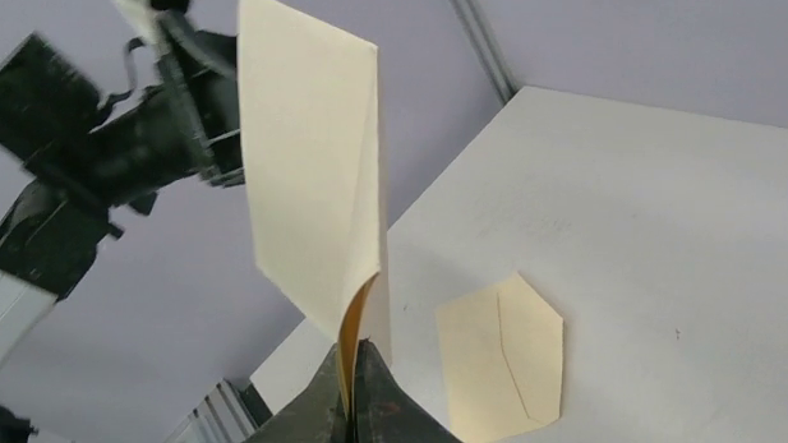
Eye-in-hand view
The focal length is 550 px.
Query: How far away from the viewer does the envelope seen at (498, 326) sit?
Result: 70.8 cm
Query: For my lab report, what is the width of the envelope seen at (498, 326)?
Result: 15.2 cm
